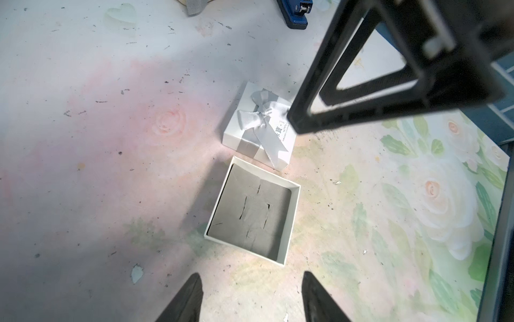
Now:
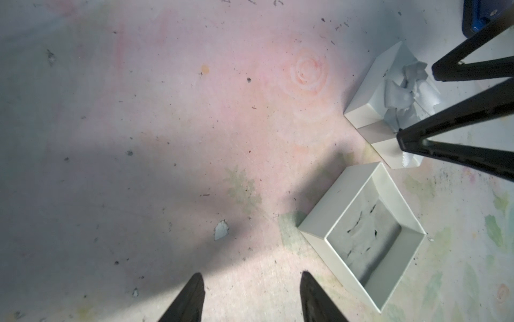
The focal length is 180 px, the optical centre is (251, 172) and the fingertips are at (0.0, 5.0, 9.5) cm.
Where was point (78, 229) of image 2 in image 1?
out of view
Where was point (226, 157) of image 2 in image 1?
[121, 216]
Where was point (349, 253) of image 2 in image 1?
[247, 234]
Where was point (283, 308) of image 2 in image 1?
[220, 308]
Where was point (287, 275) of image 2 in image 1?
[212, 278]
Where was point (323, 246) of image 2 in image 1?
[217, 241]
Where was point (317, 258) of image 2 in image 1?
[235, 251]
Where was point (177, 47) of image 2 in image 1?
[53, 162]
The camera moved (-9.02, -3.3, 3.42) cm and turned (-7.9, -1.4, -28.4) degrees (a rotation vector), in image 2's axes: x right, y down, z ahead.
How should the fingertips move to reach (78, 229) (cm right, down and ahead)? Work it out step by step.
Match in image 1: out of view, so can't triangulate
Estimated depth ≈ 9.7 cm
Right of the camera ≈ -9.4 cm
Down from the camera ≈ 2.9 cm
From the fingertips = (right, down, depth) − fingertips = (-9.4, 2.9, 9.7) − (0.0, 5.0, 9.5) = (-9.4, -2.1, 0.2) cm
Between the fingers? no
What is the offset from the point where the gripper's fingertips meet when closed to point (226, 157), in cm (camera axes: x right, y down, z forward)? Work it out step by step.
Match in image 1: (121, 216)
Lens distortion: small
Corrected for the turn = (121, 216) rotated by (7.9, 1.4, 28.4) degrees = (128, 127)
Disparity in x = 128 − 226 = -98 px
Pixels from centre = 128 − 251 = -123 px
Depth = (focal length × move right − pixels from centre × move ahead) / disparity = (180 × (-9.02) − (-123) × 3.42) / (-98) = (-1623.6 − (-420.66)) / (-98) = -1202.94 / (-98) = 12.3 cm
Right of the camera = (x − centre x) × depth / focal length = (226 − 251) × 12.3 / 180 = -1.7 cm
Down from the camera = (y − centre y) × depth / focal length = (157 − 172) × 12.3 / 180 = -1.0 cm
From the fingertips = (right, down, depth) − fingertips = (-1.7, -1.0, 12.3) − (0.0, 5.0, 9.5) = (-1.7, -6.0, 2.8) cm
Between the fingers? no
